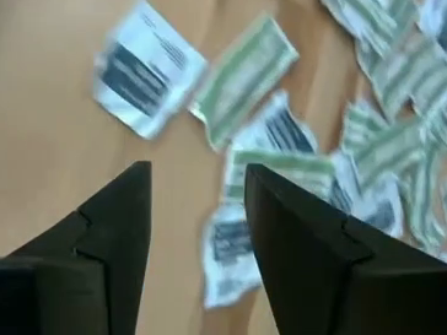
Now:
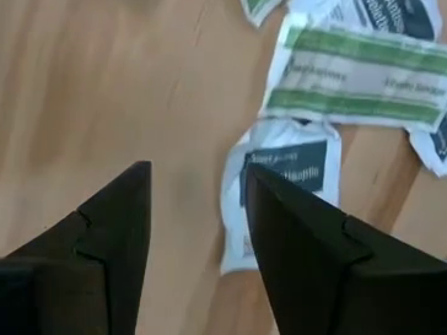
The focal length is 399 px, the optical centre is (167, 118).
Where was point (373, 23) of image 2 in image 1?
[279, 147]
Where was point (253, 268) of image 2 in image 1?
[224, 305]
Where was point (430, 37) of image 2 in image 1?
[311, 152]
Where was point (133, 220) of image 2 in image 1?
on the gripper
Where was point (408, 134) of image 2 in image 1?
hidden
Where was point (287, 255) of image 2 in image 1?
on the gripper
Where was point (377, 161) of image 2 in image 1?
hidden
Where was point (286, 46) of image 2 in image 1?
[234, 162]
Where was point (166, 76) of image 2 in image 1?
[169, 182]
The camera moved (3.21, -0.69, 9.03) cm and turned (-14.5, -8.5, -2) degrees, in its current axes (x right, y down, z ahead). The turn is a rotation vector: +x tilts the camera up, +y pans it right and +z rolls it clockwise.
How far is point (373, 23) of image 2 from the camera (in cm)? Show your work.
In image 1: (279, 147)
Lens distortion: small
With the camera's turn undone = (279, 147) rotated by (14.5, 8.5, 2) degrees = (349, 49)
Disparity in y = 49 - 23 = 26 px
Pixels from centre = 49 - 118 = -69 px
Depth = (focal length * move down - pixels from centre * move ahead) / disparity = (399 * (-0.69) - (-69) * 9.03) / 26 = (-275.31 - (-623.07)) / 26 = 347.76 / 26 = 13.4 cm
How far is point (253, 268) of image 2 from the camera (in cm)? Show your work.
In image 1: (224, 305)
Lens distortion: small
With the camera's turn undone = (224, 305) rotated by (14.5, 8.5, 2) degrees = (275, 199)
Disparity in y = 199 - 268 = -69 px
Pixels from centre = 199 - 118 = 81 px
Depth = (focal length * move down - pixels from centre * move ahead) / disparity = (399 * (-0.69) - 81 * 9.03) / (-69) = (-275.31 - 731.43) / (-69) = -1006.74 / (-69) = 14.6 cm
